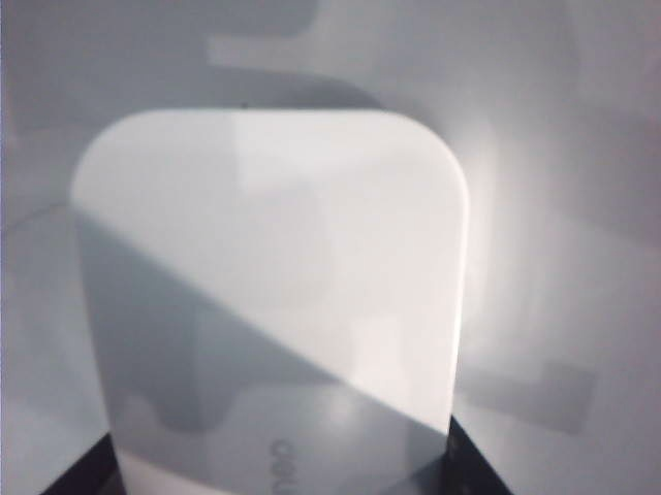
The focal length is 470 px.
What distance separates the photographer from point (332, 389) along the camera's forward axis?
8.8 centimetres

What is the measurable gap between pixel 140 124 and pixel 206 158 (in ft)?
0.04

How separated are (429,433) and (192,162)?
66mm

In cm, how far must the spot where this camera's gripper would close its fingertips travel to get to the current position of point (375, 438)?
1.7

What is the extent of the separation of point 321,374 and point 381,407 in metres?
0.01

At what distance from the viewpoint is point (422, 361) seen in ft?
0.29

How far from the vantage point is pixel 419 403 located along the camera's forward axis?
89 millimetres

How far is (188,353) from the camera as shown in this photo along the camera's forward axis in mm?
85

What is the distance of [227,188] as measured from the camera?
78 mm

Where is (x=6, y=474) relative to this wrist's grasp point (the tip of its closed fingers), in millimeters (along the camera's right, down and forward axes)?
(-119, 52, 85)

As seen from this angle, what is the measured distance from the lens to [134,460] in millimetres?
88

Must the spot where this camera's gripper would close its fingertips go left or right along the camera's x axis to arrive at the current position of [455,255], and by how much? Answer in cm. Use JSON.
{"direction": "right", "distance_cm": 3.0}

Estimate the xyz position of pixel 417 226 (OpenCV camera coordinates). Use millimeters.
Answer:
(14, -3, 82)

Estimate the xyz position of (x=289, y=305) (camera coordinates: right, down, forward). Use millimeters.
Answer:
(-8, 11, 84)

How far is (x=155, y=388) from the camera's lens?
8.6 cm

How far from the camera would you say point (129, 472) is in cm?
8.2

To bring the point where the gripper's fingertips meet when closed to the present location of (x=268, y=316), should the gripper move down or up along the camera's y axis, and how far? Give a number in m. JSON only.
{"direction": "up", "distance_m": 0.025}

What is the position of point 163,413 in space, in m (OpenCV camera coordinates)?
(-0.032, 0.031, 0.087)

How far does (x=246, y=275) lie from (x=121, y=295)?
0.071 feet

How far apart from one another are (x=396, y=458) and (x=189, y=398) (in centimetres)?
4.1

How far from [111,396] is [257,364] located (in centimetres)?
2.7

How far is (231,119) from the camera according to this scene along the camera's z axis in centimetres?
7.5
